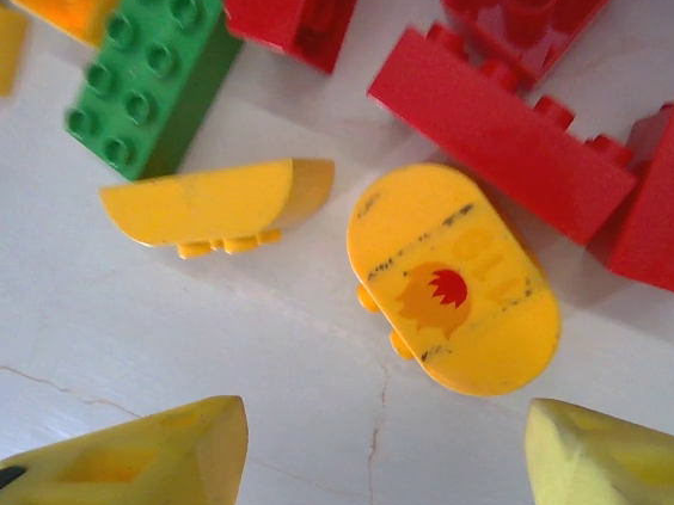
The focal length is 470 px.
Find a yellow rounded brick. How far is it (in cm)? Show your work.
Position in the image: (469, 305)
Edge pixels: (374, 184), (523, 383)
Apparent span = sqrt((523 - 374)**2 + (383 - 184)**2) = 249 px
Actual span ~ 6.2 cm
Depth = focal length * actual span / apparent span = 470 * 6.2 / 249 = 11.7 cm
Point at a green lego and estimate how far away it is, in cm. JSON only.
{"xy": [155, 78], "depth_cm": 14.1}
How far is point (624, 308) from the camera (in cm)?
13.7
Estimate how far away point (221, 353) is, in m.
0.174
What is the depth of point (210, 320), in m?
0.173
